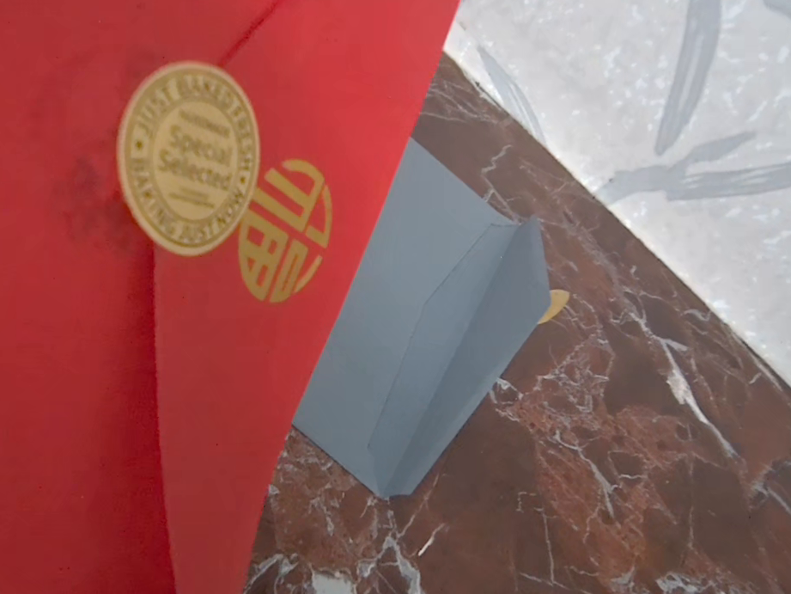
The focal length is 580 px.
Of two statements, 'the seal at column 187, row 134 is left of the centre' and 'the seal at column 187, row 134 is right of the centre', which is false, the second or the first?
the second

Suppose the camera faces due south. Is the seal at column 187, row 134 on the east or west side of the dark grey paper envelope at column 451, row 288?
east

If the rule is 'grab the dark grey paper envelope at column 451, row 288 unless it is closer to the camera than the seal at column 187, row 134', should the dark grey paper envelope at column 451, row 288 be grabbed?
yes

